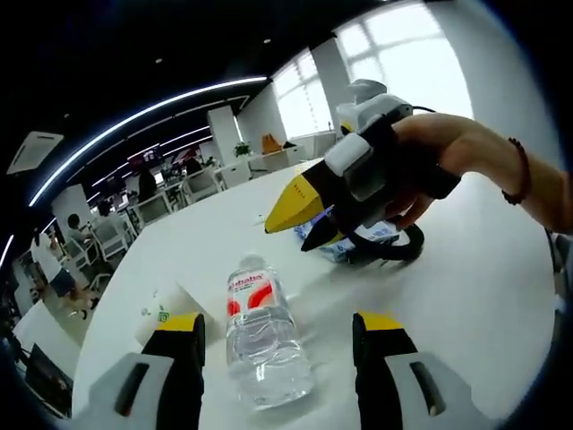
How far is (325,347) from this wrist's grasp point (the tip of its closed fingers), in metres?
0.073

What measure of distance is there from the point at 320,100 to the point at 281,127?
1532 millimetres

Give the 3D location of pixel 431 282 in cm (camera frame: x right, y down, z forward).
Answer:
(16.8, 6.3, 16.1)

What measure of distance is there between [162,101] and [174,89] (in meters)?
0.420

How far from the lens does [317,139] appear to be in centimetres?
274.9

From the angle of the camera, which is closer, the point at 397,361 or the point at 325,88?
the point at 397,361

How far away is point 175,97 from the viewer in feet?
10.101

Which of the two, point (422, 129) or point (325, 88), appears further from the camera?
point (325, 88)

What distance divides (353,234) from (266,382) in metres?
0.198

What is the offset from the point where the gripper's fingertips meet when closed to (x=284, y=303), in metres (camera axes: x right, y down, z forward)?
(0.003, 0.013, 0.025)

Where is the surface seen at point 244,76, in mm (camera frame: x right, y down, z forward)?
(-995, -3811, 3596)

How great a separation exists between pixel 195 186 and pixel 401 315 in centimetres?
305.3

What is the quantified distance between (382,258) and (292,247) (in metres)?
0.147

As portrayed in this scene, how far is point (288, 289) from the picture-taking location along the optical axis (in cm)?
22.5

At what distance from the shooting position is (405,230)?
9.97 inches

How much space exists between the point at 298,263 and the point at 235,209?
1.284ft

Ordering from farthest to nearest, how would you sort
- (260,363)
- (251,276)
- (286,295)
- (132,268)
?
1. (132,268)
2. (286,295)
3. (251,276)
4. (260,363)

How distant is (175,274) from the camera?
32.1cm

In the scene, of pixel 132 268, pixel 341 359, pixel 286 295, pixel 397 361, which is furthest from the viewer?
pixel 132 268

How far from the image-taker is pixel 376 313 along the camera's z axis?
0.159 m

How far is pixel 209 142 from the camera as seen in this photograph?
5.251 metres

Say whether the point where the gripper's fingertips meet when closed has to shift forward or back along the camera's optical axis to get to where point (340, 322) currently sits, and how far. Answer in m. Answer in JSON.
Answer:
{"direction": "forward", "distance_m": 0.040}

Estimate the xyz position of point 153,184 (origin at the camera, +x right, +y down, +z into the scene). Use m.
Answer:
(-1.952, -0.634, 2.294)

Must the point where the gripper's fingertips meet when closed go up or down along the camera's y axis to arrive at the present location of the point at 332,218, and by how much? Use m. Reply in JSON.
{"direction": "up", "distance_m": 0.060}

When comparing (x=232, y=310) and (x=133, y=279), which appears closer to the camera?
(x=232, y=310)

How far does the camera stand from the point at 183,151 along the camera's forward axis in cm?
491.2

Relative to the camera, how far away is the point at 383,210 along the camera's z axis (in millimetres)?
163
